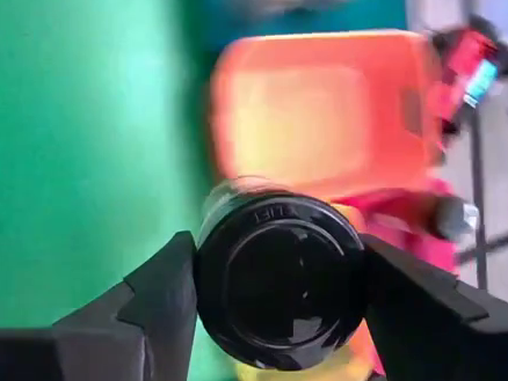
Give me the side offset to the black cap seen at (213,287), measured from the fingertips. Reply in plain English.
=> The arm's lateral step to align the jaws with the black cap seen at (213,287) is 0.018 meters left.
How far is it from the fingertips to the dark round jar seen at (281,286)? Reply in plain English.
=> The Euclidean distance from the gripper fingertips to the dark round jar seen at (281,286) is 0.019 meters.
